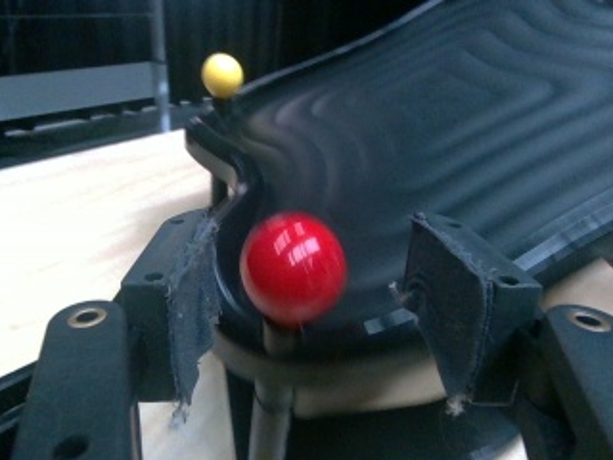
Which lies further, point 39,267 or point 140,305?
point 39,267

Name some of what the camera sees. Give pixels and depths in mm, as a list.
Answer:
- red ball (294, 265): 120 mm

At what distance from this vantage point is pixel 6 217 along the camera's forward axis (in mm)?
356

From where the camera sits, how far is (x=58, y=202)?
0.386 metres

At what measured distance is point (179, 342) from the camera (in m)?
0.073

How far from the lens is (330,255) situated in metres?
0.127

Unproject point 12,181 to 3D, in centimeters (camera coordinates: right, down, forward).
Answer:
(-30.8, -5.1, 40.9)

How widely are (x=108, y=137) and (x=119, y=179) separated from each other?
1752 mm

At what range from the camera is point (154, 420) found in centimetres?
22.2

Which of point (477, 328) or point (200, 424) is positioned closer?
point (477, 328)

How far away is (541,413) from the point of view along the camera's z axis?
6.9 cm

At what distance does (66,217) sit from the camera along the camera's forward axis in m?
0.368

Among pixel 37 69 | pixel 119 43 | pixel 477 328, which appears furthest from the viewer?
pixel 119 43

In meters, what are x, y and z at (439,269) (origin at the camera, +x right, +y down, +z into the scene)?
(0.028, 0.008, 0.091)

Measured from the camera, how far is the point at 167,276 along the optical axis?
0.071 m

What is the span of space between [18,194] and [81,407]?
1.417 ft

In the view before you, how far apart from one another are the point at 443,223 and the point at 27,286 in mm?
308
